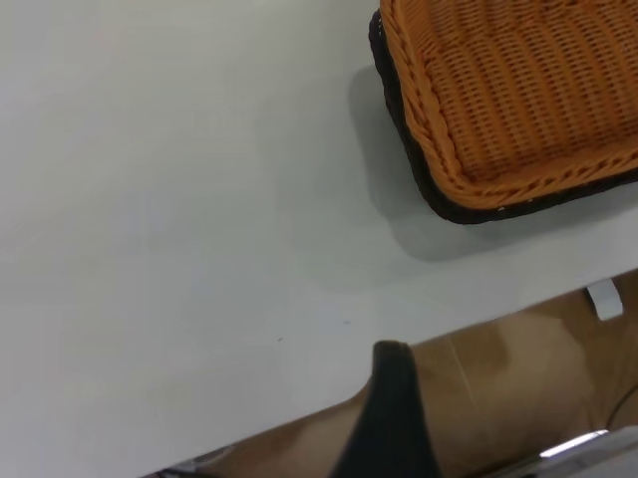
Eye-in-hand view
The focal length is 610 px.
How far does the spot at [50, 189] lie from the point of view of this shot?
54.8 centimetres.
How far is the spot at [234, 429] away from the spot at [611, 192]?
39.9 centimetres.
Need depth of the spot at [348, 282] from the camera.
53.7 centimetres.
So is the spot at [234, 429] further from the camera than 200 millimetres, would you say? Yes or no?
Yes.
